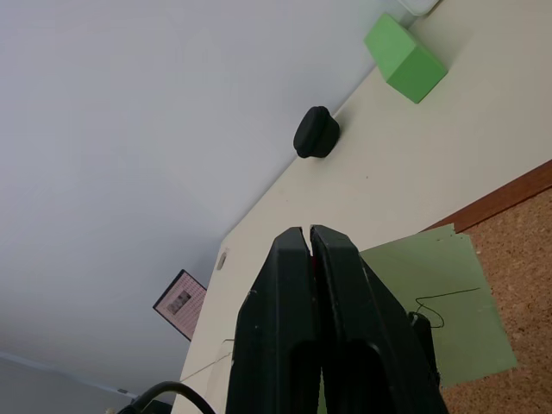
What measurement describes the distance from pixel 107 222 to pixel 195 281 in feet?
0.904

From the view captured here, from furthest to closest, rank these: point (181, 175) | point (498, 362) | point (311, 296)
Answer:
point (181, 175) → point (498, 362) → point (311, 296)

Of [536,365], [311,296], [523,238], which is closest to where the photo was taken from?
[311,296]

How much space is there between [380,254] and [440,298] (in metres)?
0.022

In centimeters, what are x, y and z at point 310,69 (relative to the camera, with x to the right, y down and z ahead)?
(6.5, -23.3, 57.4)

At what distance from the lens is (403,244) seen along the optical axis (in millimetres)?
117

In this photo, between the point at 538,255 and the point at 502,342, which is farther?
the point at 538,255

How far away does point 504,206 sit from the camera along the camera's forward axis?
0.211m

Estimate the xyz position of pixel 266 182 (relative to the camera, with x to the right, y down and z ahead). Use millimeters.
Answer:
(-10, -54, 749)

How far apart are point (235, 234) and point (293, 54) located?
1.415 ft

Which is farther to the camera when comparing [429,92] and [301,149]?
[301,149]

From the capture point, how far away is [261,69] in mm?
584

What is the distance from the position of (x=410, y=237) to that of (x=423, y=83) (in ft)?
1.027

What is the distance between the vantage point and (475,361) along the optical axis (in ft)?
0.323

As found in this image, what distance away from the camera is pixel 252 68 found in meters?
0.584

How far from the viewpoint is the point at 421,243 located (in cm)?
11.7

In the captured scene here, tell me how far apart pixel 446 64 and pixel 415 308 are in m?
0.354

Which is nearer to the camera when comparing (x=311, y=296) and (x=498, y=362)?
(x=311, y=296)

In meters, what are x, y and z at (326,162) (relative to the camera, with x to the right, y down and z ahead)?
(0.087, -0.070, 0.539)

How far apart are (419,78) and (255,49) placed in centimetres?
29.7

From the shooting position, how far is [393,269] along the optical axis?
11.2 cm

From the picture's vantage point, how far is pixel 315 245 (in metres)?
0.088

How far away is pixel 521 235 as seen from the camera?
19.4cm
